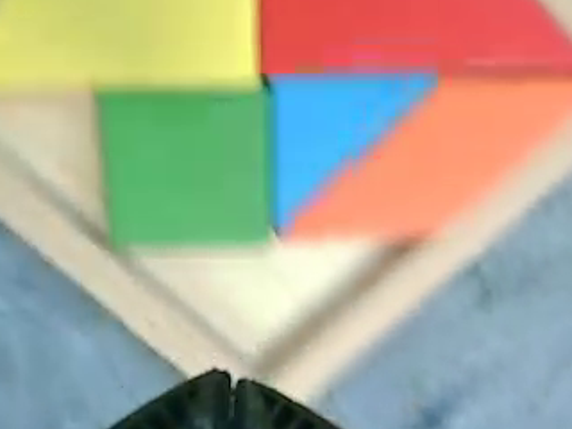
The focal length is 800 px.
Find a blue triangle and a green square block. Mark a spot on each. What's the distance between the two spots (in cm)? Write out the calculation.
Blue triangle: at (331, 118), depth: about 16.8 cm
Green square block: at (185, 151), depth: about 17.0 cm
Offset across the image: about 3.2 cm
Depth offset = 17.0 - 16.8 = 0.2 cm
Straight-line distance = sqrt(offset across the image^2 + depth offset^2) = sqrt(3.2^2 + 0.2^2) = 3.2 cm
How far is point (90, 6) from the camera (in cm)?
16.1
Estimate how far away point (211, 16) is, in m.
0.161
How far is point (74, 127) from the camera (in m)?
0.177
